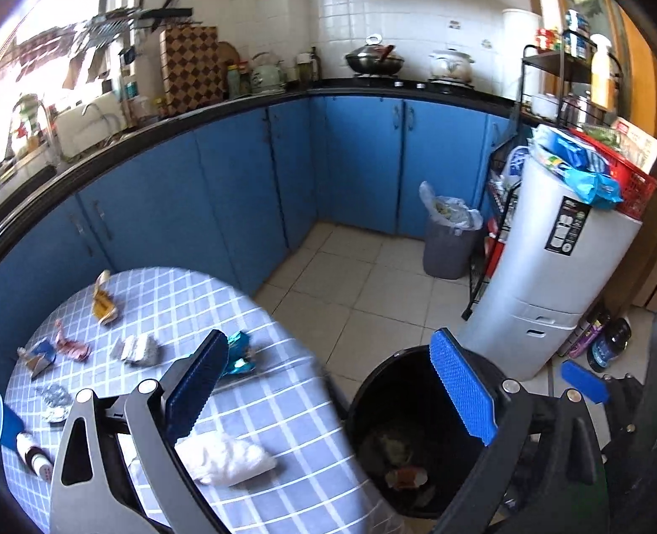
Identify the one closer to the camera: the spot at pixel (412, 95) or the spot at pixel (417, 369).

The spot at pixel (417, 369)

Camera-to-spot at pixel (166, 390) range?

Around 0.063 m

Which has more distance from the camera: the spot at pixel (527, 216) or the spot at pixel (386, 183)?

The spot at pixel (386, 183)

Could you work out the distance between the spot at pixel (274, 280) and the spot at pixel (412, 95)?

Around 1.057 m

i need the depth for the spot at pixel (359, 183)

Around 1.279 m

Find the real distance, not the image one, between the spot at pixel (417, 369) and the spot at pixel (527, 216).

Around 0.451 m

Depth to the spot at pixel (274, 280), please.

Around 1.200 m

